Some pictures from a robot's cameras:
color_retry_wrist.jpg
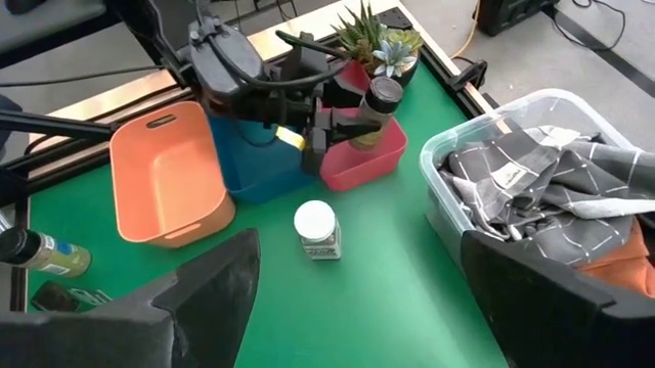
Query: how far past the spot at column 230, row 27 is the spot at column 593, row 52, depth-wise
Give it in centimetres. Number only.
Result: 139.7
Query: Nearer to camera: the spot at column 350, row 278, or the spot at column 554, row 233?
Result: spot at column 554, row 233
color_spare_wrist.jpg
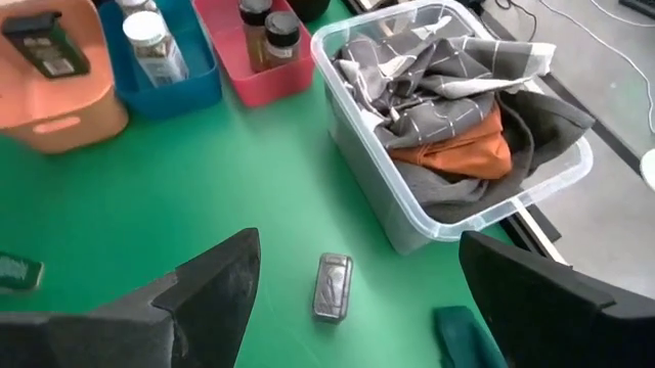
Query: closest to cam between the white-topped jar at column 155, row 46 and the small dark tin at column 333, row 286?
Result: small dark tin
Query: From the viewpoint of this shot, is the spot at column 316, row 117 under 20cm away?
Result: no
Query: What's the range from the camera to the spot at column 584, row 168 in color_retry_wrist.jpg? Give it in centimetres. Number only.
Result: 30.4
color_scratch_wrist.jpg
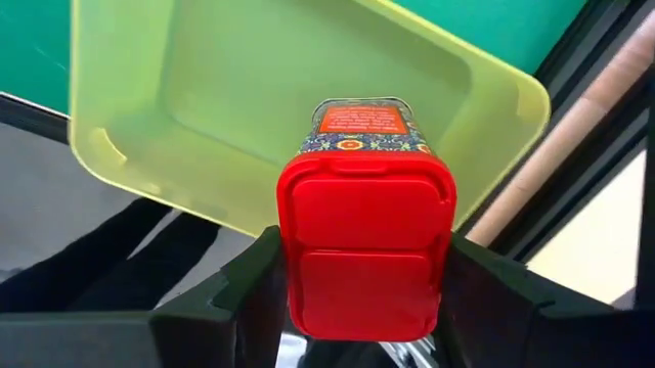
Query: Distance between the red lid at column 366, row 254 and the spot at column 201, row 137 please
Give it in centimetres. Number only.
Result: 16.6
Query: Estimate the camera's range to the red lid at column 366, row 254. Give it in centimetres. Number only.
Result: 9.0
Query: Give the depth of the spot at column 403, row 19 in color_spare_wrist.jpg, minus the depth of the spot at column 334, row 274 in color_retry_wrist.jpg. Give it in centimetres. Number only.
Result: -7.5
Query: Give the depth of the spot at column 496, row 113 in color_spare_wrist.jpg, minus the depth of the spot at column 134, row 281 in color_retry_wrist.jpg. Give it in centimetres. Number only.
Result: -15.6
